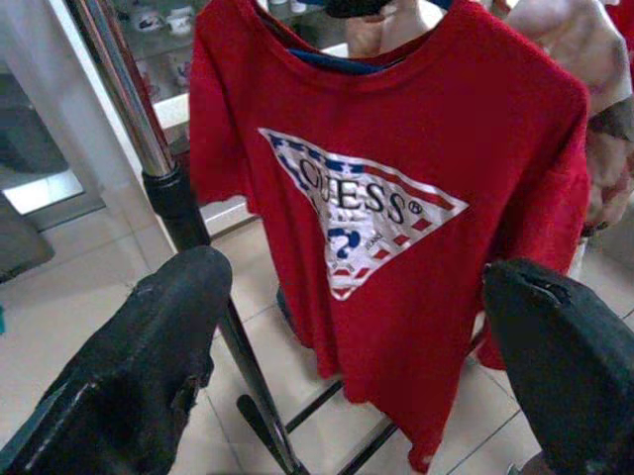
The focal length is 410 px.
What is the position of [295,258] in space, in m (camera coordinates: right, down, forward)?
(-0.039, 0.032, 0.615)

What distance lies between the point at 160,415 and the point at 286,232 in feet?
1.699

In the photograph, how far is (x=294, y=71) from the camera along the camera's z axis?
0.356 meters

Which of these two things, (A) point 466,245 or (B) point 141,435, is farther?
(A) point 466,245

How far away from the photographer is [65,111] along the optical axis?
108.5 cm

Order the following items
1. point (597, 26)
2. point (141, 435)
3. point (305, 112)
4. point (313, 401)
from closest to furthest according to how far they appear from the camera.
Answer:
point (141, 435) → point (597, 26) → point (305, 112) → point (313, 401)

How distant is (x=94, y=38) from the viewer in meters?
0.193

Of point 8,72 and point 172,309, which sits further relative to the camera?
point 8,72

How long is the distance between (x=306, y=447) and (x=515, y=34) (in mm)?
833

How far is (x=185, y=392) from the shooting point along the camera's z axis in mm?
76

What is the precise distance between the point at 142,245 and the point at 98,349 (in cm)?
127.0

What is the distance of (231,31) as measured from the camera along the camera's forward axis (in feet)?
1.246

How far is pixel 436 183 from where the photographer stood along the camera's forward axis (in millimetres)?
341

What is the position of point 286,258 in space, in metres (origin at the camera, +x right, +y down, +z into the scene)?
(-0.054, 0.033, 0.626)

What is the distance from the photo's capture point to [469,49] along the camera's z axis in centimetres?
26.2

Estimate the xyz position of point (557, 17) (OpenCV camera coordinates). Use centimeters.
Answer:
(17.5, -16.4, 29.8)

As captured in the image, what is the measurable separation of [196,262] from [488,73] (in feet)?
0.826

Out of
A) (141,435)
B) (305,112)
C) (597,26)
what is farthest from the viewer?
(305,112)

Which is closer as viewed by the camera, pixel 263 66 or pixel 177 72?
pixel 263 66

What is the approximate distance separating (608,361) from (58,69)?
1.261 metres

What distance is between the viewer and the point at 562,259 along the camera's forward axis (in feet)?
1.093

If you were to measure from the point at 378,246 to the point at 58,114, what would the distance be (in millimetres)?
1074

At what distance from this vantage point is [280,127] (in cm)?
43.1
